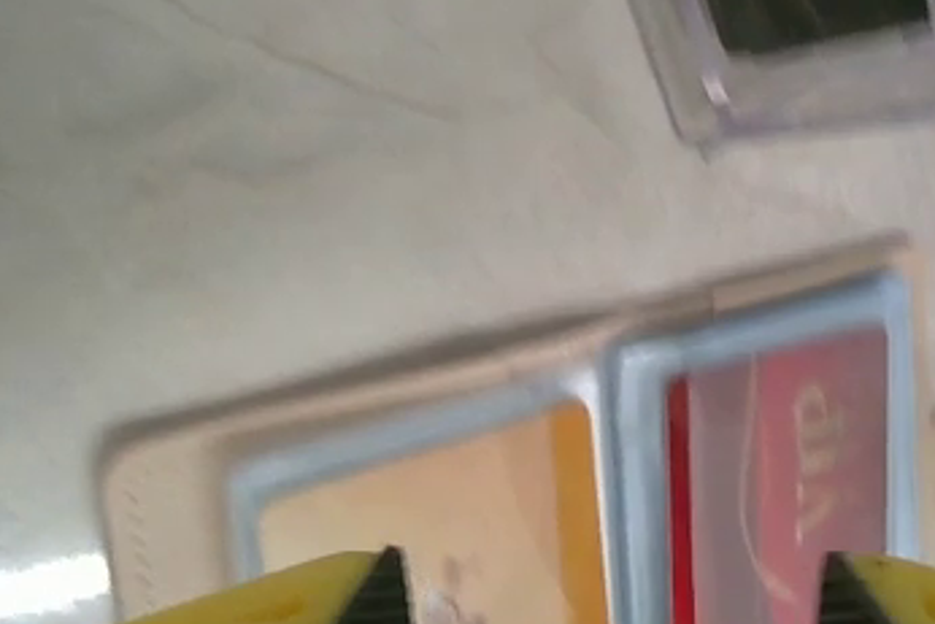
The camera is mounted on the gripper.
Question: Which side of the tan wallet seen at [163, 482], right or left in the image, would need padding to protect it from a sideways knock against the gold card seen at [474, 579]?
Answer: right

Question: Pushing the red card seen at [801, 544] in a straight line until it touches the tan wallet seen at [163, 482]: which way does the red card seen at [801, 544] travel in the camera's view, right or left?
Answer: left

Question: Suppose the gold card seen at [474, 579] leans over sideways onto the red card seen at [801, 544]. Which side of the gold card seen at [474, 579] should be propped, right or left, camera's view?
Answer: right

